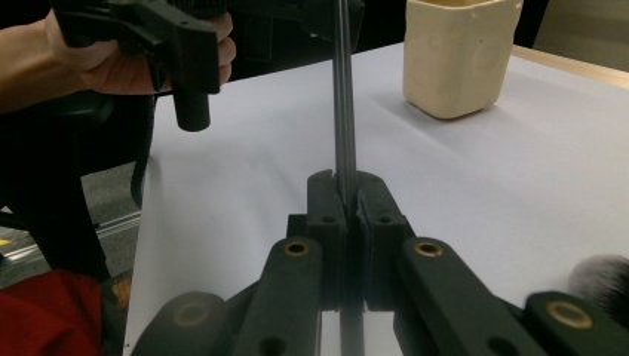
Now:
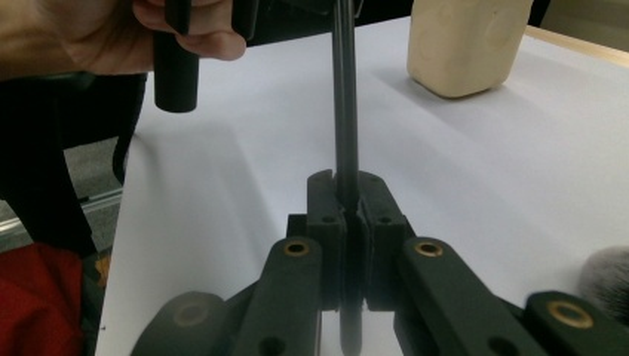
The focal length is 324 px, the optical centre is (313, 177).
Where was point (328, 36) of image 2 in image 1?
[329, 63]
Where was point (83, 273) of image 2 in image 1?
[103, 297]
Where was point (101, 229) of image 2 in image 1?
[111, 255]
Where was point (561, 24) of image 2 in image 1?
[556, 42]
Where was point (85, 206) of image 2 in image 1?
[98, 232]
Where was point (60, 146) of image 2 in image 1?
[78, 172]
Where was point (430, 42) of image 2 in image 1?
[423, 68]
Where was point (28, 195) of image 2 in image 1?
[49, 223]
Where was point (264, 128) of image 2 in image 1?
[271, 153]
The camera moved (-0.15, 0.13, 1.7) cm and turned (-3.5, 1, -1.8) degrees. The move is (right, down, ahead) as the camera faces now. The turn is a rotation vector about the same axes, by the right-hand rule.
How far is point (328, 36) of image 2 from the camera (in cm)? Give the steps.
In image 1: (329, 63)
Lens distortion: small
Corrected for the turn = (329, 63) rotated by (3.5, -1, 1.8) degrees = (328, 41)
Disparity in y = 41 - 36 = 5 px, too small to triangulate
Depth ~ 49.7 cm
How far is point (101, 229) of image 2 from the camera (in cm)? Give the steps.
In image 1: (111, 255)
Lens distortion: small
Corrected for the turn = (111, 255) rotated by (3.5, -1, 1.8) degrees = (104, 229)
Disparity in x = 104 - 101 = 3 px, too small to triangulate
Depth ~ 104.8 cm
